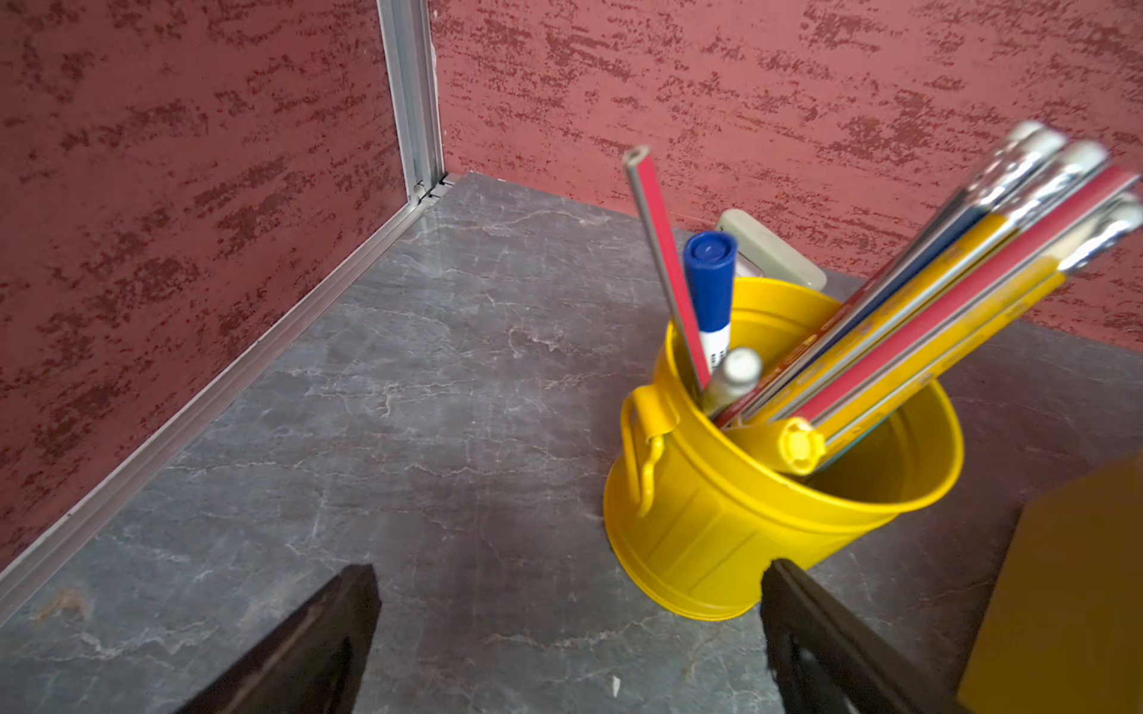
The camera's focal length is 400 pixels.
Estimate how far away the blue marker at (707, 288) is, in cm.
13.8
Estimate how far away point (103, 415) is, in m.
0.226
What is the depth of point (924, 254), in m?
0.119
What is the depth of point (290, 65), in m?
0.283
